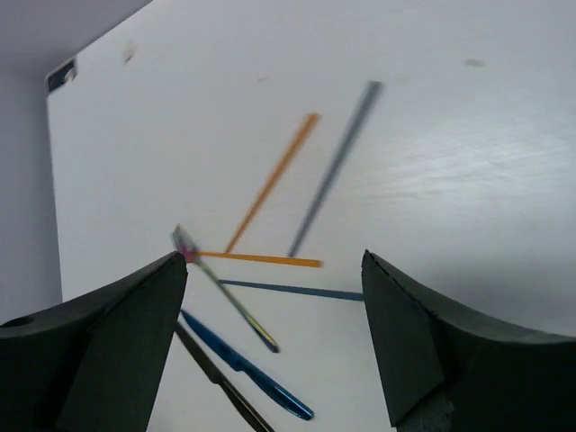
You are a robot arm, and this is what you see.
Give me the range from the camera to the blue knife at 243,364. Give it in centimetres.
Close to 41.3 centimetres.
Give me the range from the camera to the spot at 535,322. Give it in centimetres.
Close to 25.1 centimetres.
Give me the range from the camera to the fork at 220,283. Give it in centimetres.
Close to 42.8 centimetres.
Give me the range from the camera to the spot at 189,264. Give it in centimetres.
Close to 45.9 centimetres.
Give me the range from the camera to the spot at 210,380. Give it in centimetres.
Close to 44.6 centimetres.
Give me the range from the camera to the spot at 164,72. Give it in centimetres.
Close to 47.4 centimetres.
